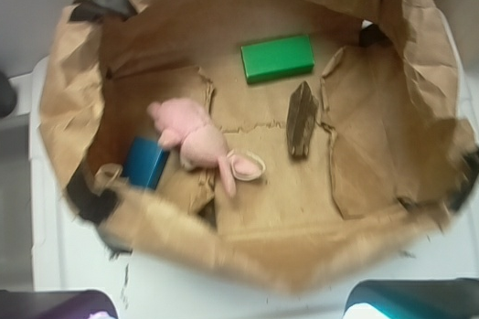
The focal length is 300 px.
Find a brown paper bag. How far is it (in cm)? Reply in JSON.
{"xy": [377, 183], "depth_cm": 25.8}
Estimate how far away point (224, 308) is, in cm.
26.0
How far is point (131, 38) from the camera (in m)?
0.262
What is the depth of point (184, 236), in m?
0.147
